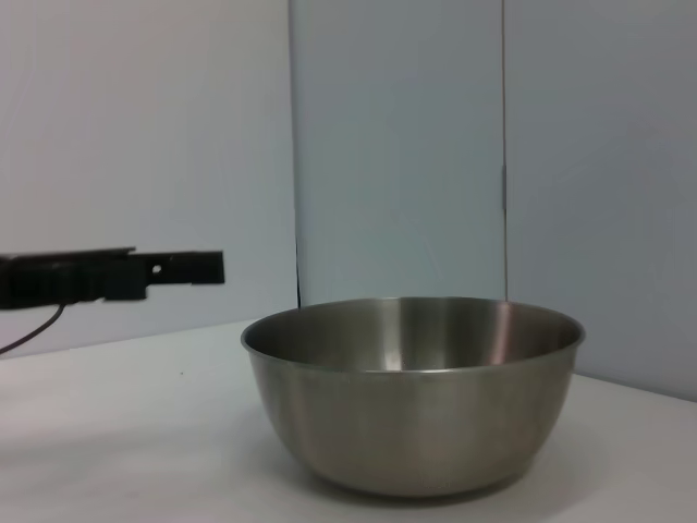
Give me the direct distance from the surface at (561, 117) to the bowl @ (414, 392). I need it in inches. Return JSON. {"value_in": 14.6}
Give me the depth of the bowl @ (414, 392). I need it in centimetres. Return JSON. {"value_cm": 34.5}
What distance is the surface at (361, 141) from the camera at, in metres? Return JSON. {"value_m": 0.847}
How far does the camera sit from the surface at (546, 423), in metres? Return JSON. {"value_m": 0.387}
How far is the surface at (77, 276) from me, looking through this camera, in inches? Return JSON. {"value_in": 16.2}
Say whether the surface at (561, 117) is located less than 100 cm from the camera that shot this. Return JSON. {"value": true}
